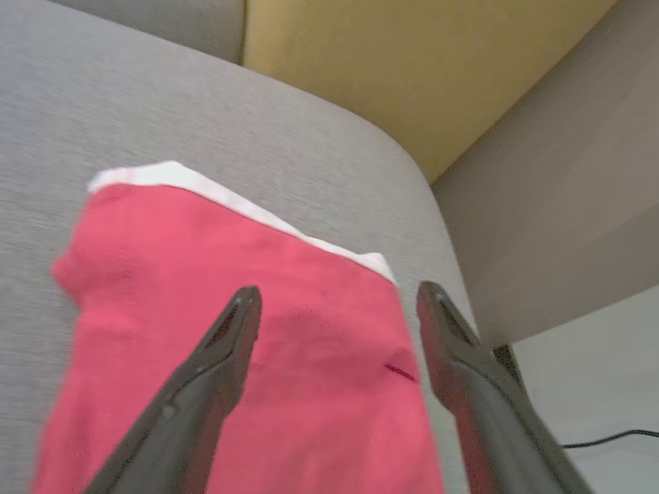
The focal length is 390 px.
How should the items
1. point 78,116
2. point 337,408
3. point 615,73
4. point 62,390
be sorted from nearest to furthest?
point 62,390
point 337,408
point 78,116
point 615,73

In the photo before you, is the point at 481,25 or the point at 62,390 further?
the point at 481,25

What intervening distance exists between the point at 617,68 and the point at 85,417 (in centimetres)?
53.3

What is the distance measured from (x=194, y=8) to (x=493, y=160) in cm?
40.4

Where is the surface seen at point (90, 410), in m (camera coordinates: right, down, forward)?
(-0.083, 0.057, 0.130)

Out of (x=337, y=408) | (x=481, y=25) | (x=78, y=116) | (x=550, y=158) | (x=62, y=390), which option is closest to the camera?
(x=62, y=390)

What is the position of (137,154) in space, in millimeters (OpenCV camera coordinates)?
(-102, -49, 207)

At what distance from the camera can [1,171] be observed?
0.550ft

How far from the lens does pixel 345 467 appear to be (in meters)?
0.162

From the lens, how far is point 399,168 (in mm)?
339

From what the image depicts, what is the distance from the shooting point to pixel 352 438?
16.8cm

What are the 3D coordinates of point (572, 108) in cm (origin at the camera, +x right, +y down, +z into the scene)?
(27.9, -15.9, 44.1)

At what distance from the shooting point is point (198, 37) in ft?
1.317

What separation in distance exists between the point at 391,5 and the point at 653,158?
28.8 centimetres

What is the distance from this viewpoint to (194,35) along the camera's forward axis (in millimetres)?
398

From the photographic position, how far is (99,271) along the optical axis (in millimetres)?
151

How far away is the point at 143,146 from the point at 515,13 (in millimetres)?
341

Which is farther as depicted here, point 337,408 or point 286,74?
point 286,74

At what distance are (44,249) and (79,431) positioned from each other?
0.077 m

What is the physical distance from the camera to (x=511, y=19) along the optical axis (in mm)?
355

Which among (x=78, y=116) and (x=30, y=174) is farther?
(x=78, y=116)

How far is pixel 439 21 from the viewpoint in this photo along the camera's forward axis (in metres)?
0.352

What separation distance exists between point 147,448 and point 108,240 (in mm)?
118
